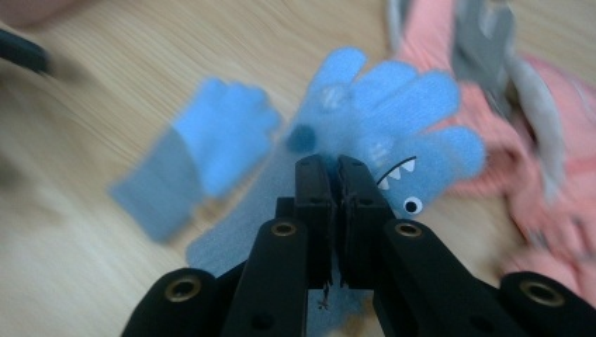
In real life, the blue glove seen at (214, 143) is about 13 cm long.
